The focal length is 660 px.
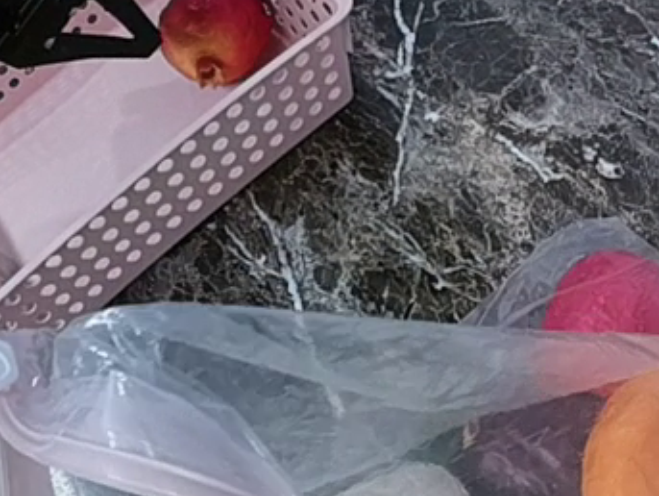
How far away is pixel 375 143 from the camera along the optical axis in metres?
0.39

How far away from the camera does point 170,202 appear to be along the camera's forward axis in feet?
1.11

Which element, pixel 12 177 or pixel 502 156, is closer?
pixel 502 156

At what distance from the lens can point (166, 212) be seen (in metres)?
0.34

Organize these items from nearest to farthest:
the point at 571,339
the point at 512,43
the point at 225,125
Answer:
the point at 571,339, the point at 225,125, the point at 512,43

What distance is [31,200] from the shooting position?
411 mm

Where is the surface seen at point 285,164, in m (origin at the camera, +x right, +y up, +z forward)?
(-0.026, 0.050, 0.390)

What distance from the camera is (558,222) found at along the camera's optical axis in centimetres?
34.7

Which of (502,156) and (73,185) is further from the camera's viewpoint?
(73,185)

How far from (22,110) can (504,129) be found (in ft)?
1.12

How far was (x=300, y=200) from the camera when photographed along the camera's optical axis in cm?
37.9

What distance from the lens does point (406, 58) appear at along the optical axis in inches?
16.08

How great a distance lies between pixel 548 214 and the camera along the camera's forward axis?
1.148ft

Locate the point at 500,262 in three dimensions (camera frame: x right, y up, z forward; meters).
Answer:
(0.091, -0.008, 0.343)

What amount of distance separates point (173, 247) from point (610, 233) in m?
0.25

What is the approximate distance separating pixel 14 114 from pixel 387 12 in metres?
0.28

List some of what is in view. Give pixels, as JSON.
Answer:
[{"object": "clear zip-top bag", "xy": [321, 391]}]

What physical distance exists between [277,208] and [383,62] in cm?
11.9
